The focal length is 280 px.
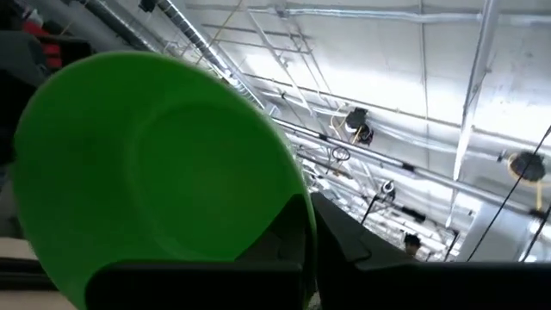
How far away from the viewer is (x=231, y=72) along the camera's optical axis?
495.9cm

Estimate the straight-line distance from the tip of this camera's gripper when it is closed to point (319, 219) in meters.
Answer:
0.03

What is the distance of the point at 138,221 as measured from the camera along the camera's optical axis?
0.481ft

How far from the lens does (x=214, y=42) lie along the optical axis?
4.67 metres

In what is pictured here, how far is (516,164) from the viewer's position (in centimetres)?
295.1

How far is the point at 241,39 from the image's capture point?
4.26 meters

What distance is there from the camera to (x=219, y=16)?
4047 millimetres

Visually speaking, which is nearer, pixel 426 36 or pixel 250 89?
pixel 426 36

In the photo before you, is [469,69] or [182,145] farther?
[469,69]

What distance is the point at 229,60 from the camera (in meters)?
4.93

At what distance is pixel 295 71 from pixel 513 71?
2.62 m

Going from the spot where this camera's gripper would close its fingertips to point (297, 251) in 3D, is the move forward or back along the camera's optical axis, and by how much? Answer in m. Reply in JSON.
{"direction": "back", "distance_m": 0.047}

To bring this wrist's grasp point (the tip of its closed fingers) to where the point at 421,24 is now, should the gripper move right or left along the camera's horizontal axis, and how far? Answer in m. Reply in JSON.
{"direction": "right", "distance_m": 1.287}

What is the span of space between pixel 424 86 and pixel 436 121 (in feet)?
1.99

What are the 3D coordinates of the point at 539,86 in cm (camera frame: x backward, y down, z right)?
(-228.1, -57.6, 219.0)

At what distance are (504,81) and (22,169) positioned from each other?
3187 mm

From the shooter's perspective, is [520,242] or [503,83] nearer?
[503,83]

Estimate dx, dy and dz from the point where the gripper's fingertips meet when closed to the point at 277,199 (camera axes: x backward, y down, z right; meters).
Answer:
(-0.024, 0.003, -0.010)

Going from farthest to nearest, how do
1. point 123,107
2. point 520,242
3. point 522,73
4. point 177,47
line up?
1. point 177,47
2. point 520,242
3. point 522,73
4. point 123,107

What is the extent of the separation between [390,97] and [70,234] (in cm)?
379.3

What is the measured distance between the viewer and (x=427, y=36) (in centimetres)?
251.7

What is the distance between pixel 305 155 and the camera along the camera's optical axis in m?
5.44

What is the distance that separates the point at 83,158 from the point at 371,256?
13.8 cm

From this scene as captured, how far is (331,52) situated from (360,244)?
3644 millimetres

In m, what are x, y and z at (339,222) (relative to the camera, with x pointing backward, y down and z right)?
(-0.077, 0.019, 0.018)

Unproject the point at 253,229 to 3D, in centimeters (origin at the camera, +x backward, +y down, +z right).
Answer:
(-14.1, 3.8, -1.2)

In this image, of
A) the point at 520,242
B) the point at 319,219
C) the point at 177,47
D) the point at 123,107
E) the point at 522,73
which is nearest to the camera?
the point at 319,219
